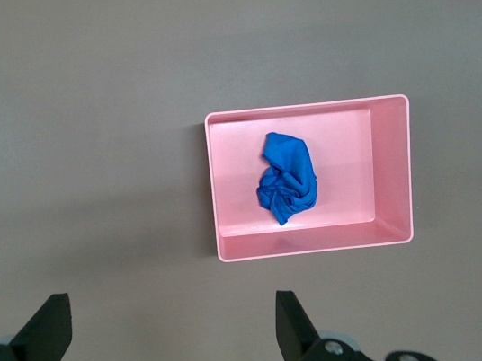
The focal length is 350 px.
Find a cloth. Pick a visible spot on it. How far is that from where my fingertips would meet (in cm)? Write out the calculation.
Where the fingertips would meet: at (173, 298), depth ≈ 16.4 cm
Cloth: at (287, 179), depth ≈ 60.3 cm
Ahead = object depth - fingertip depth = 60.3 - 16.4 = 43.9 cm
Right of the fingertips ≈ 16.8 cm
Down from the fingertips ≈ -4.7 cm
Straight-line distance = √(ahead² + right² + down²) = √(43.9² + 16.8² + (-4.7)²) = 47.2 cm
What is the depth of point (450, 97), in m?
0.63
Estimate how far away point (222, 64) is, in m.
0.62
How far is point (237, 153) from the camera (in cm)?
63.9
